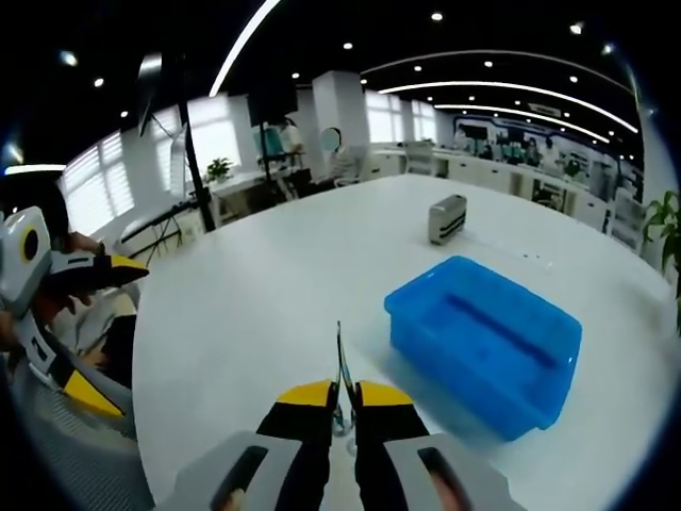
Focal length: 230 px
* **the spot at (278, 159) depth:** 153.9 cm
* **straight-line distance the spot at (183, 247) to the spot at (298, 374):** 53.4 cm
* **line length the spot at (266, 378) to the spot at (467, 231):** 43.1 cm
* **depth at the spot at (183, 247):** 50.1 cm
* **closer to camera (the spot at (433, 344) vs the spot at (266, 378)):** The spot at (433, 344)
